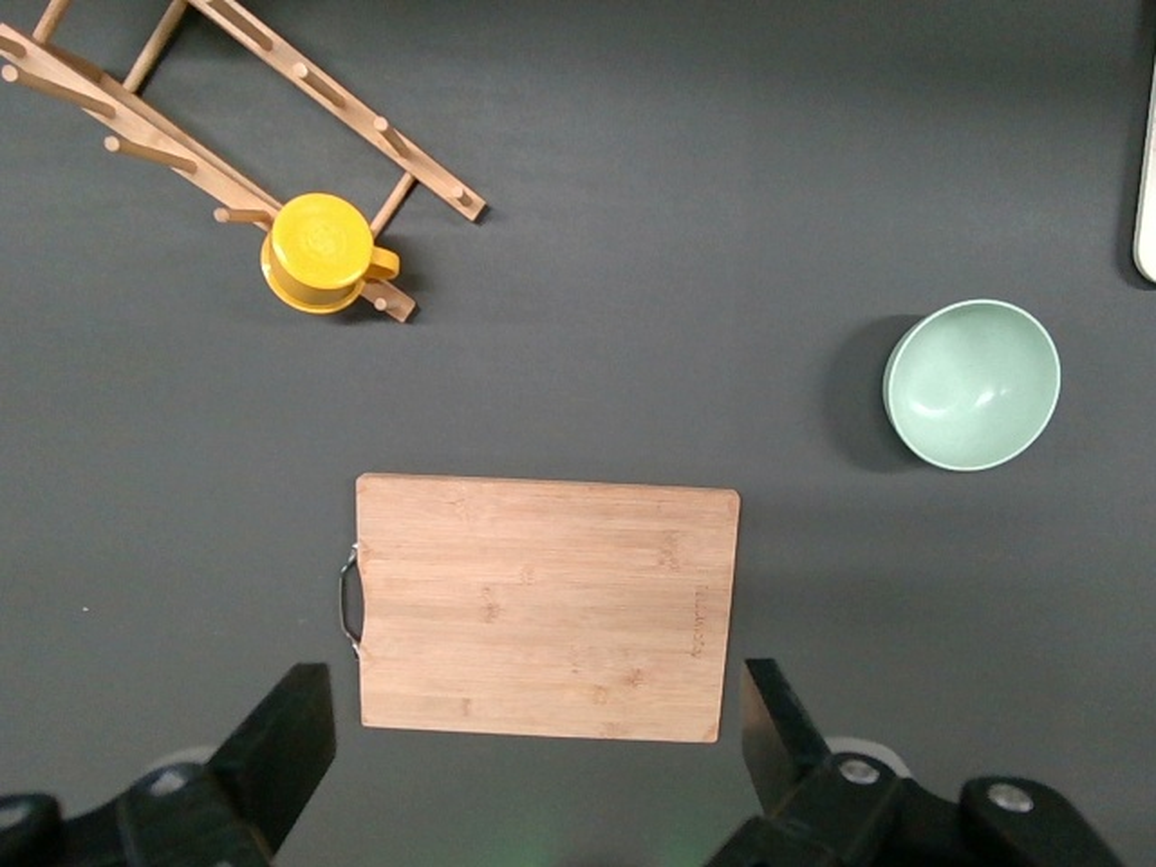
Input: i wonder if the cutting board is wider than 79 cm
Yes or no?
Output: no
